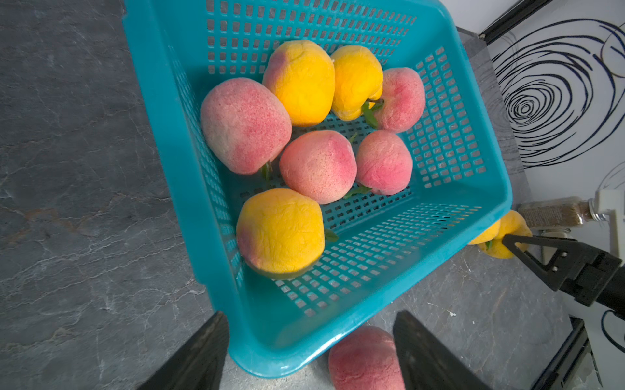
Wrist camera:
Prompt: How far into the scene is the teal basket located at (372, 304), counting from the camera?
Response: 15.3 centimetres

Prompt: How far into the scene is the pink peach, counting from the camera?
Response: 20.0 centimetres

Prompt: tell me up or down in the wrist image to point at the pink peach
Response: down

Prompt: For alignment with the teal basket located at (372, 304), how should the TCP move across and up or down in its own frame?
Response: right 4.3 centimetres, then down 4.4 centimetres

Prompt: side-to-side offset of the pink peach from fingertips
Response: right 5.0 centimetres

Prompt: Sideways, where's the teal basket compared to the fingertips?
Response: right 4.3 centimetres

